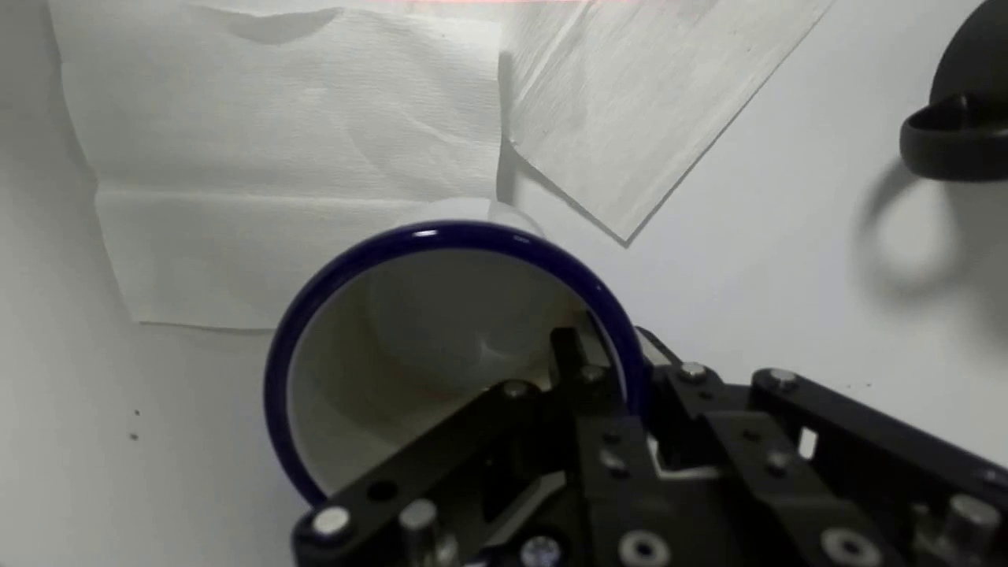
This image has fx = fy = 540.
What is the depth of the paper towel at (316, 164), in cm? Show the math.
True span ≈ 19.4 cm
Edge pixels: (90, 164), (498, 164)
Span in pixels = 498 - 90 = 408 px
Depth = focal length × true span / span in pixels = 540 × 19.4 / 408 = 25.7 cm
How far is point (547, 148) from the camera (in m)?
0.25
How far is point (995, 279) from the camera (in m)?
0.28
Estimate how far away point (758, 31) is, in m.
0.23
